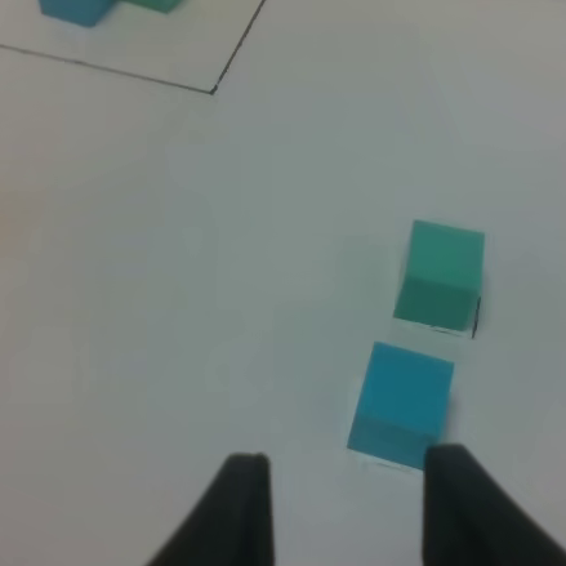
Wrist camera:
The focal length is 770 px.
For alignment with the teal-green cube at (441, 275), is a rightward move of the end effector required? yes
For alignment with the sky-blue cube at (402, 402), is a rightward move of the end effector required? yes
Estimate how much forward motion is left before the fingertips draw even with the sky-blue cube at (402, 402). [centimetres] 21.0 centimetres
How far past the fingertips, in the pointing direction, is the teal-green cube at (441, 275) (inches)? 11.0 inches
